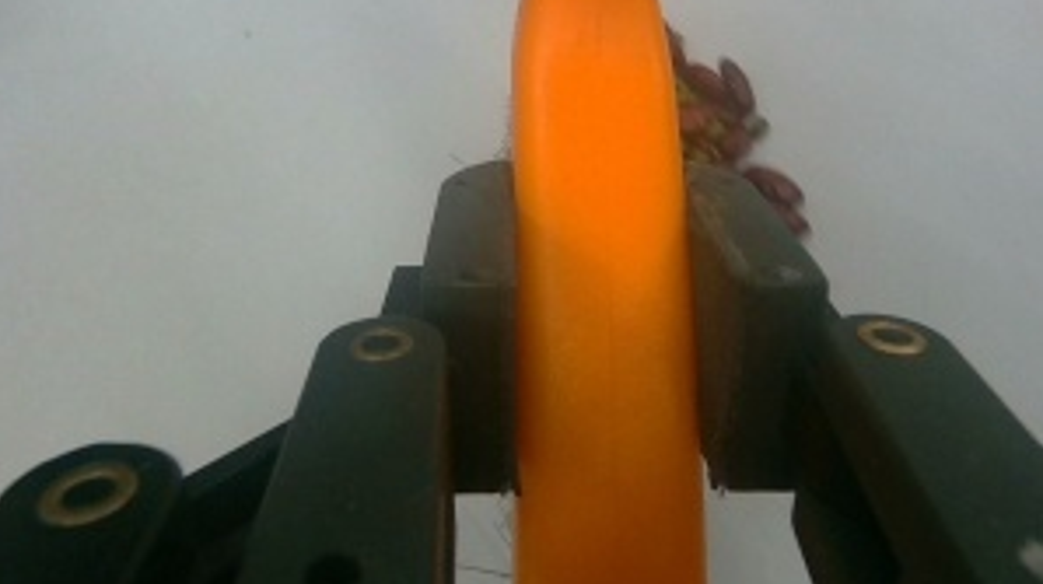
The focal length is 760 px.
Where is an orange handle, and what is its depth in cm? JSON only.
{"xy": [610, 526], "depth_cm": 8.4}
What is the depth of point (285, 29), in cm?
24.7
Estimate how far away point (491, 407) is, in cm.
7.7
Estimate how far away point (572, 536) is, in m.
0.084
